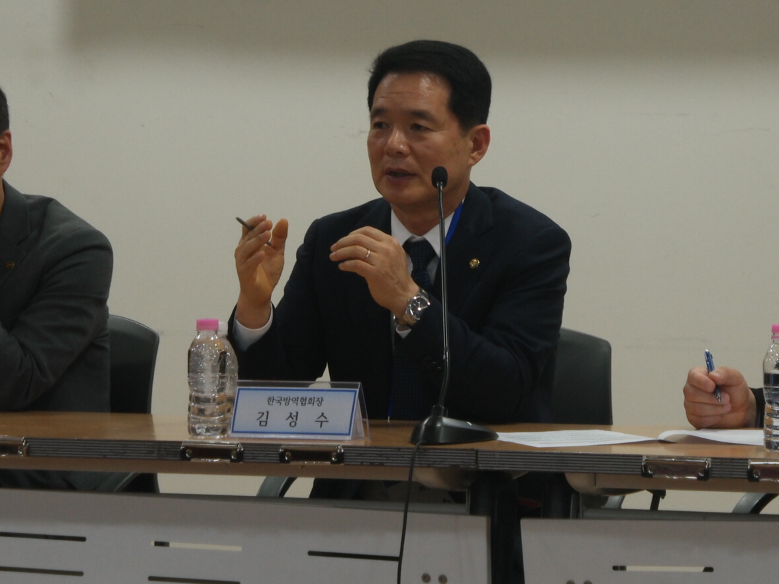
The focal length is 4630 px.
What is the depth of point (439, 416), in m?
6.610
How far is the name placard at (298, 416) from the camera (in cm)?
664.7
